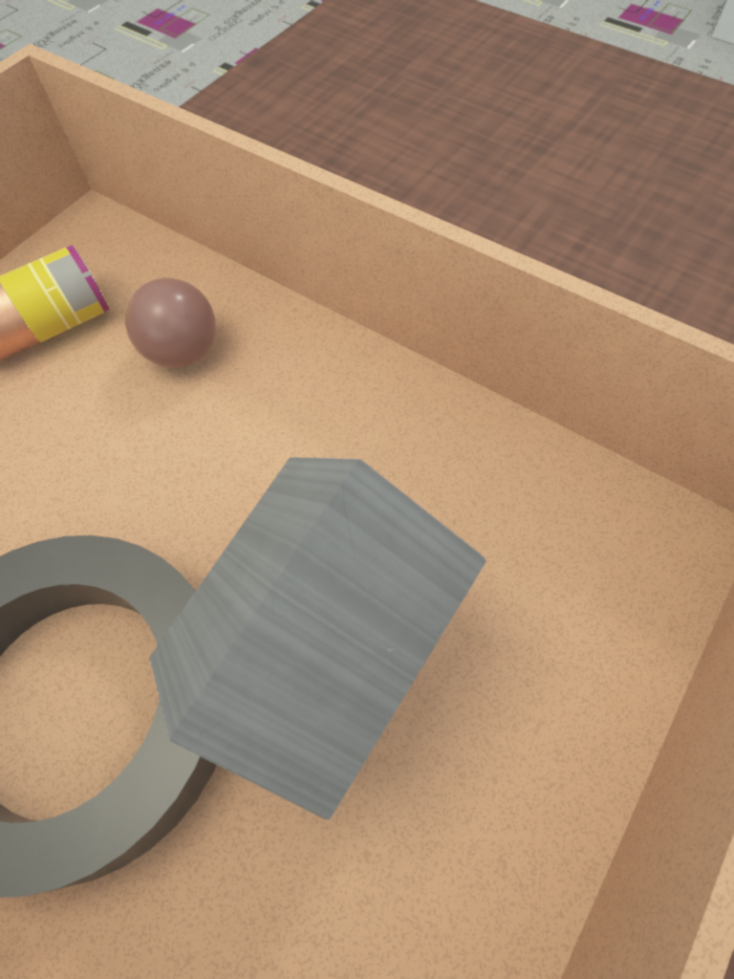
Input: What's the distance from my viewpoint to the ball located at (x=170, y=322)?
Output: about 27 cm
Input: Roughly how far is the ball located at (x=170, y=322) from the box located at (x=311, y=630) in the actual scene?
Output: about 17 cm
Input: the depth at the box located at (x=311, y=630)?
Output: about 16 cm
Input: How far back from the lens is the spot at pixel (x=589, y=877)?
Output: about 20 cm
Input: Please estimate how far the spot at pixel (x=149, y=743) lies from the spot at pixel (x=636, y=543).
Output: about 20 cm
Input: In terms of depth, which comes first from the camera: the spot at pixel (x=30, y=759) or the spot at pixel (x=412, y=204)?
Output: the spot at pixel (x=30, y=759)
